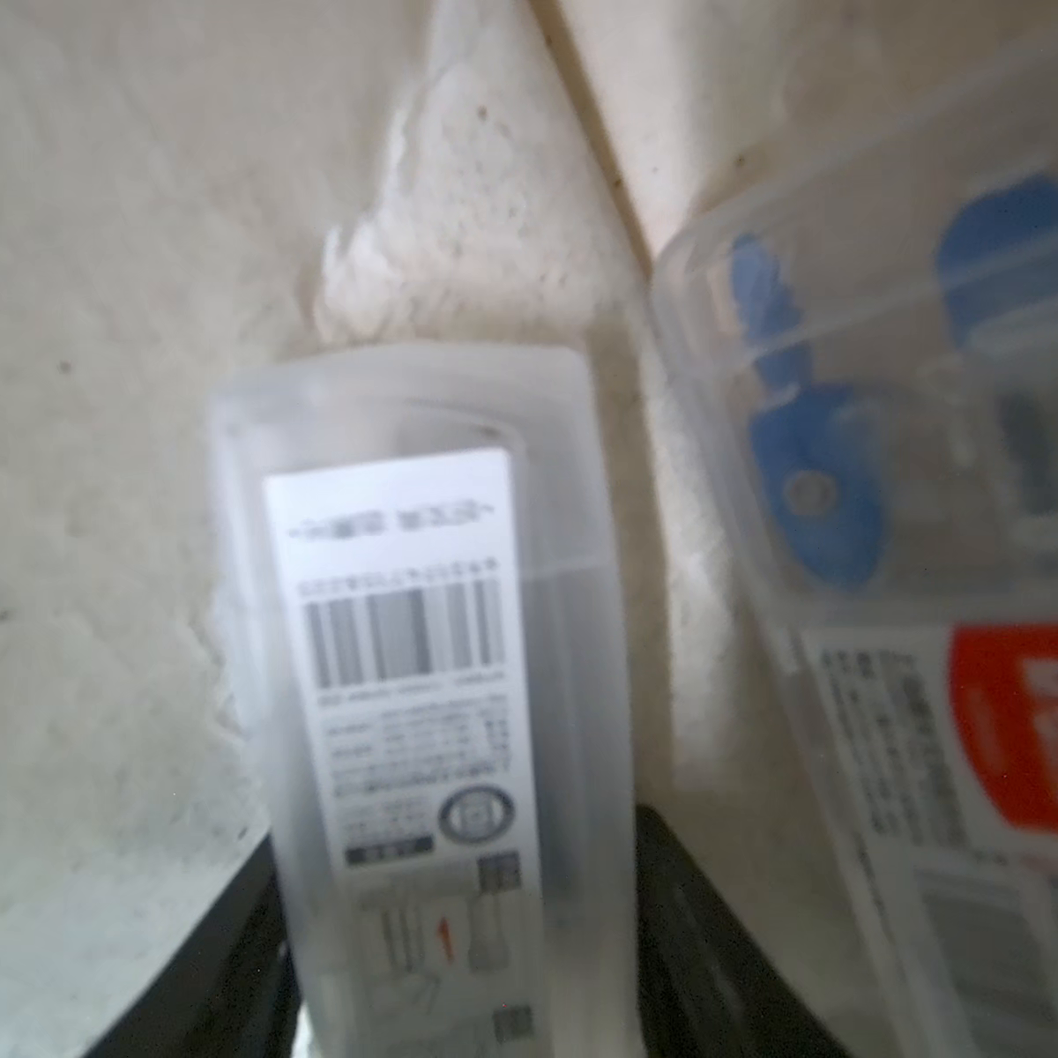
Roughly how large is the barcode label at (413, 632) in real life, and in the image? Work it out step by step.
True span ≈ 2.4 cm
Edges: (308, 647), (501, 621)
Span in the image = √((501 - 308)² + (647 - 621)²) = 195 px
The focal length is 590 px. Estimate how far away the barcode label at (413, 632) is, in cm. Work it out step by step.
Distance = focal length · true span / span in the image = 590 · 2.4 / 195 = 7.3 cm
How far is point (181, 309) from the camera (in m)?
0.078
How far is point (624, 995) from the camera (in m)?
0.085
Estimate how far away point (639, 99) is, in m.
0.080
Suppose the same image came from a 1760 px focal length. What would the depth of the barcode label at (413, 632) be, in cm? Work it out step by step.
Distance = focal length · true span / span in the image = 1760 · 2.4 / 195 = 21.7 cm
